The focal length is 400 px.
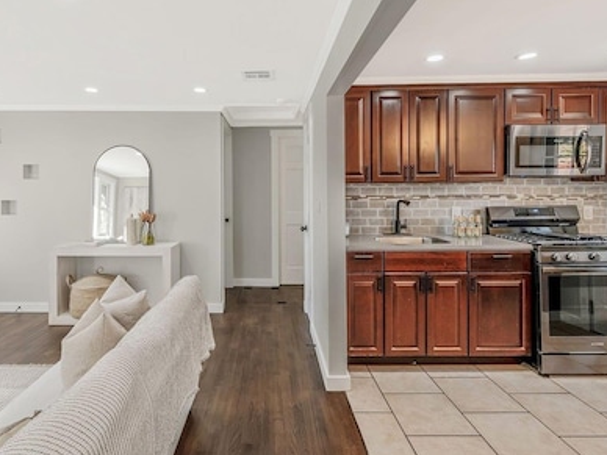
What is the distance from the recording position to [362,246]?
3140 millimetres

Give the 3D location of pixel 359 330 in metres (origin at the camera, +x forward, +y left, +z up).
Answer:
(3.17, -0.40, -0.76)

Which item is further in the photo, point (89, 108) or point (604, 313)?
point (89, 108)

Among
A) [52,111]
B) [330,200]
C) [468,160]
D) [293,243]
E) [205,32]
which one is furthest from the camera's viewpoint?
[293,243]

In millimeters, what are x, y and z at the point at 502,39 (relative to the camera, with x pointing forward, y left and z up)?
(2612, -1259, 1212)

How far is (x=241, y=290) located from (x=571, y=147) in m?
3.93

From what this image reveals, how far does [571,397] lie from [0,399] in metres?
3.71

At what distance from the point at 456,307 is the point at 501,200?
119 cm

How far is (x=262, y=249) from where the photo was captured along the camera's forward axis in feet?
18.5

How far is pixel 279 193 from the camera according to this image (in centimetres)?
557

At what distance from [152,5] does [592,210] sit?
3.94m

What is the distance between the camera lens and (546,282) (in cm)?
314

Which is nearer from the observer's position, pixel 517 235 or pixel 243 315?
pixel 517 235

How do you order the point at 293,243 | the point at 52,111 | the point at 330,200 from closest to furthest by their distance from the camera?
the point at 330,200, the point at 52,111, the point at 293,243

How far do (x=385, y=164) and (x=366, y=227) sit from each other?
24.3 inches

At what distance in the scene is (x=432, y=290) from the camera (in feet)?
10.4

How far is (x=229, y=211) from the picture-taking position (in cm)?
534

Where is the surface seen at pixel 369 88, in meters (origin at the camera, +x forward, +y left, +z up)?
(3.38, -0.55, 1.19)

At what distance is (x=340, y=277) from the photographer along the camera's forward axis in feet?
9.34

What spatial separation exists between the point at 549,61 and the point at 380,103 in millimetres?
1241

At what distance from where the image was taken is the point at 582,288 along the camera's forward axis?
3160mm

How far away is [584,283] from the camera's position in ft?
10.4

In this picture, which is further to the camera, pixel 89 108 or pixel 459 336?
pixel 89 108
